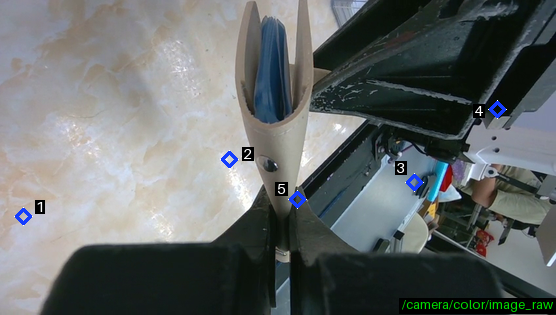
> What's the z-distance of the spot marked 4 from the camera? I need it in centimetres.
The spot marked 4 is at a depth of 13.3cm.
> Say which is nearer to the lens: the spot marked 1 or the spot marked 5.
Of the two, the spot marked 1 and the spot marked 5, the one nearest the camera is the spot marked 5.
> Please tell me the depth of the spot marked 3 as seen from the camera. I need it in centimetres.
In this image, the depth of the spot marked 3 is roughly 85.6cm.
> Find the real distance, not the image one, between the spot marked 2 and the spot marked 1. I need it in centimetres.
The real-world distance between the spot marked 2 and the spot marked 1 is approximately 16.1cm.
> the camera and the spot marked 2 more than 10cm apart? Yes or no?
Yes
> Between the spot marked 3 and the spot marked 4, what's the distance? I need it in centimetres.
The actual distance between the spot marked 3 and the spot marked 4 is close to 78.8cm.
